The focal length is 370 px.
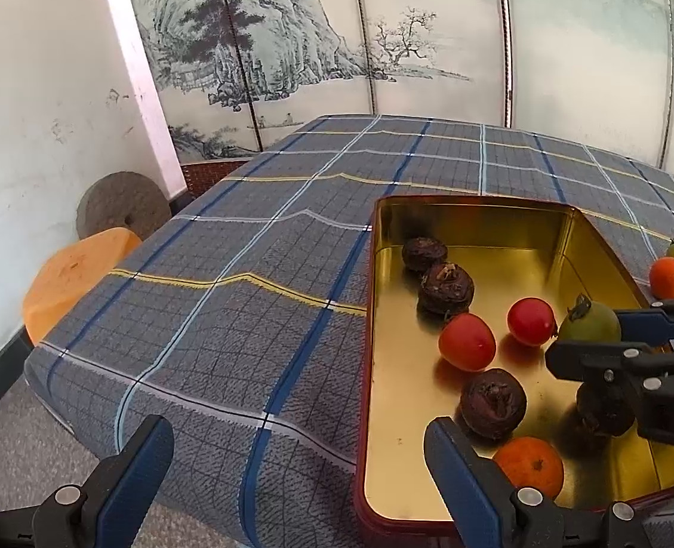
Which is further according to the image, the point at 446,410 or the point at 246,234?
the point at 246,234

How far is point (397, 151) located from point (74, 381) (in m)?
0.483

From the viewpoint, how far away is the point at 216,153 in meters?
1.529

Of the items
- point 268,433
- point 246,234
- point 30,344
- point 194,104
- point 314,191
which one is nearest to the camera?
point 268,433

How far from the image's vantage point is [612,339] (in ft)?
0.435

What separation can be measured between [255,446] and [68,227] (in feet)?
4.964

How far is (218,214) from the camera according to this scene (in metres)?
0.403

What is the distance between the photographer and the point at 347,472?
158 millimetres

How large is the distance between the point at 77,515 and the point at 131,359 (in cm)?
20.1

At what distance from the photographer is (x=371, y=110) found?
1194 millimetres

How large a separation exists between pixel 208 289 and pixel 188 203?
163.5 centimetres

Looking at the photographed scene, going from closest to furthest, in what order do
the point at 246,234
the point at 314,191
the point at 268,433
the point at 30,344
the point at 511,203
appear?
the point at 268,433
the point at 511,203
the point at 246,234
the point at 314,191
the point at 30,344

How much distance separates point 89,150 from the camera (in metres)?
1.243

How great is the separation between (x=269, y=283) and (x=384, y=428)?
14.2cm

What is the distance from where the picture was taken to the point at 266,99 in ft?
4.254

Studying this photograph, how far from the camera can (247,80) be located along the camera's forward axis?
1263mm

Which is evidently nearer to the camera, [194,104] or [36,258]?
[36,258]

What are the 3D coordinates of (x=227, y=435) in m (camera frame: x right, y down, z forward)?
(-0.056, 0.084, 0.172)

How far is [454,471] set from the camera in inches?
3.34

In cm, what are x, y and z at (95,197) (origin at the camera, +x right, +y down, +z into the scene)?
(-96.1, -34.1, 123.6)

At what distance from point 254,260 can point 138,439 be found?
0.223 metres

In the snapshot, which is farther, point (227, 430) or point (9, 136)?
point (9, 136)

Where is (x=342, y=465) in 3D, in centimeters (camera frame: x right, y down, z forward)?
(0.5, 9.2, 16.1)
